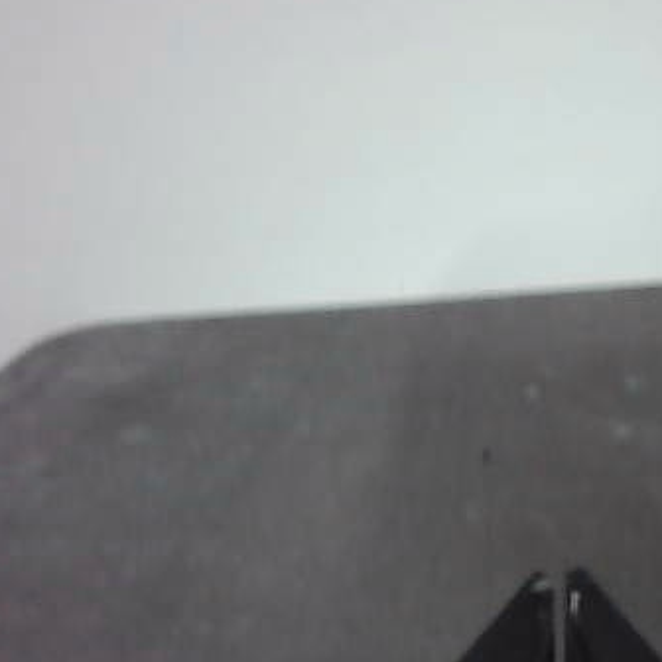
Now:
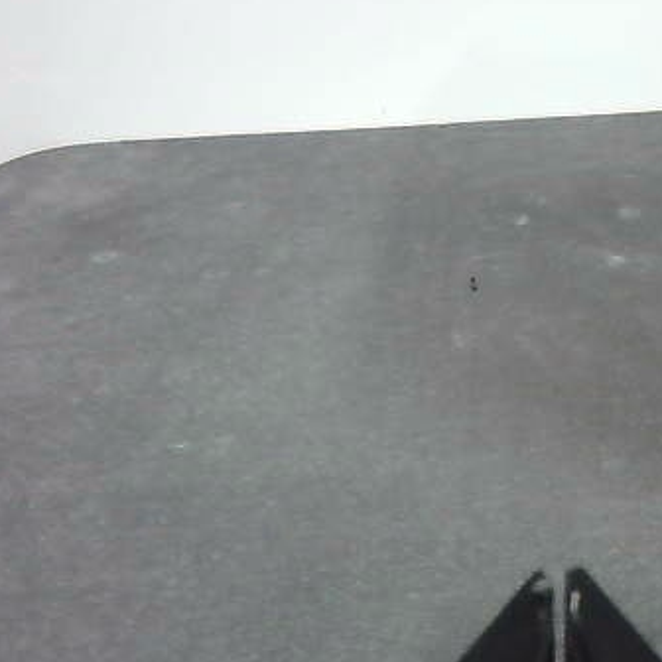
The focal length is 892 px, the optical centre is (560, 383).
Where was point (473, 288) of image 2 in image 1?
[486, 461]
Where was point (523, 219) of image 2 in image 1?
[533, 391]
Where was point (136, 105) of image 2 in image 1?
[170, 284]
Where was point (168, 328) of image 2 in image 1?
[193, 505]
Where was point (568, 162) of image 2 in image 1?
[575, 333]
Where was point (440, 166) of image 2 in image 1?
[454, 338]
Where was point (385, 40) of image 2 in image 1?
[404, 223]
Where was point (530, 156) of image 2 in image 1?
[539, 327]
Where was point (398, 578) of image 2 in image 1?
out of view
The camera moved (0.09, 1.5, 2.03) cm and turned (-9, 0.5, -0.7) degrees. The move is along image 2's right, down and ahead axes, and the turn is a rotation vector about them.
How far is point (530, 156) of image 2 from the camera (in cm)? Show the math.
In image 1: (539, 327)
Lens distortion: small
With the camera's turn undone = (539, 327) rotated by (9, -0.5, 0.7) degrees = (532, 183)
Disparity in y = 183 - 156 = 27 px
Pixels from centre = 183 - 383 = -200 px
Depth = (focal length × move down - pixels from centre × move ahead) / disparity = (892 × 1.5 - (-200) × 2.03) / 27 = (1338 - (-406)) / 27 = 1744 / 27 = 64.6 cm
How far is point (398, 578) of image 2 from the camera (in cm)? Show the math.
In image 1: out of view, so can't triangulate
Estimated depth ≈ 29.6 cm
